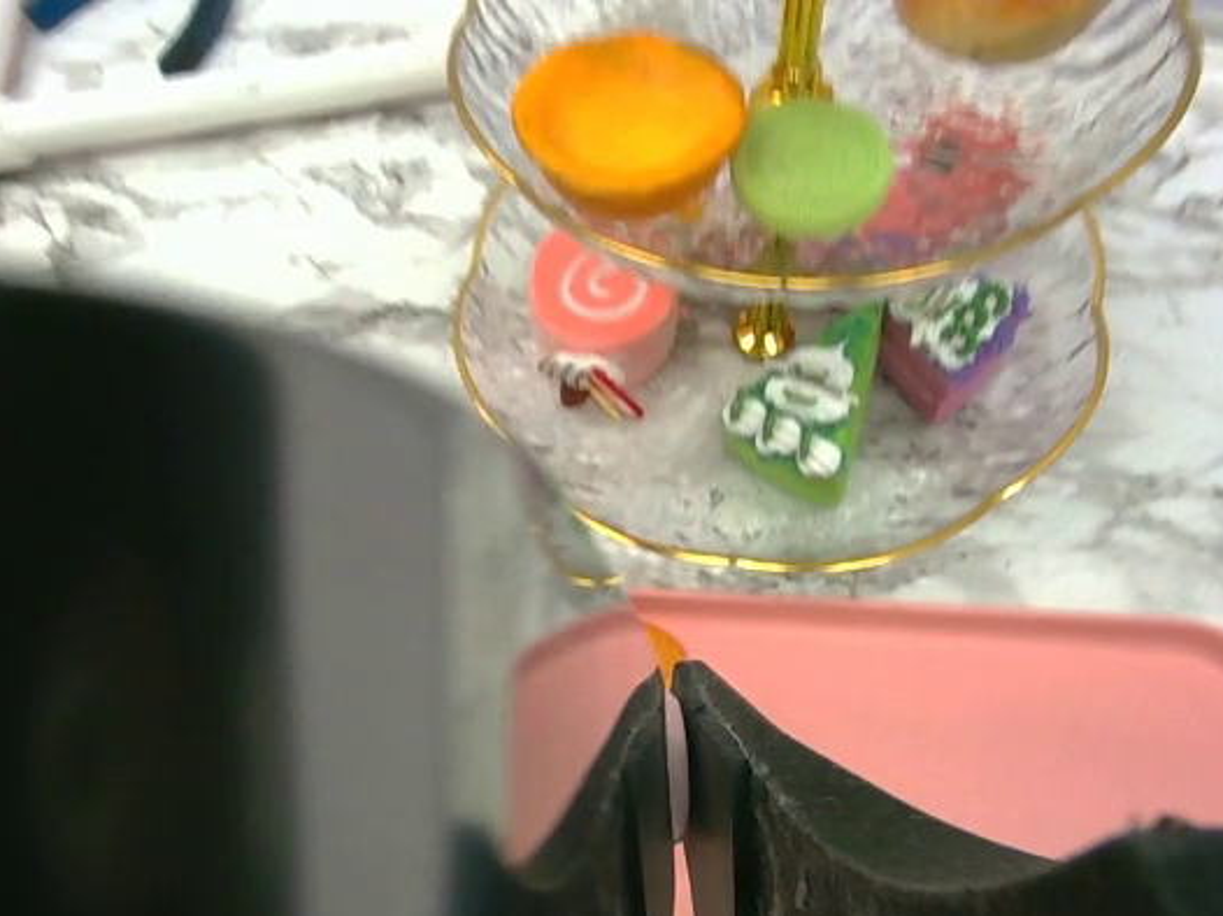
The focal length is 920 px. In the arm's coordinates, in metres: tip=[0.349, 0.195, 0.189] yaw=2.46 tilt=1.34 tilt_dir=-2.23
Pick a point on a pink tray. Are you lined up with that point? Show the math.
Pink tray: at (1042, 731)
Spot straight below the gripper: (612, 854)
Offset right in the image: about 0.142 m
Offset up in the image: about 0.033 m
Image right, in the arm's axes = (cos(yaw), sin(yaw)) = (cos(2.46), sin(2.46)) = (-0.777, 0.630)
Image up, in the arm's axes = (-sin(yaw), cos(yaw)) = (-0.630, -0.777)
Move = offset right * image right + offset up * image up = 0.142 * (-0.777, 0.630) + 0.033 * (-0.630, -0.777) = (-0.131, 0.064) m
Target = tip + move = (0.349, 0.195) + (-0.131, 0.064) = (0.218, 0.259) m
Length of the move = sqrt((-0.131)^2 + 0.064^2) = 0.146 m
Lined up (within 0.02 m)? 0.146 >= 0.02, so no
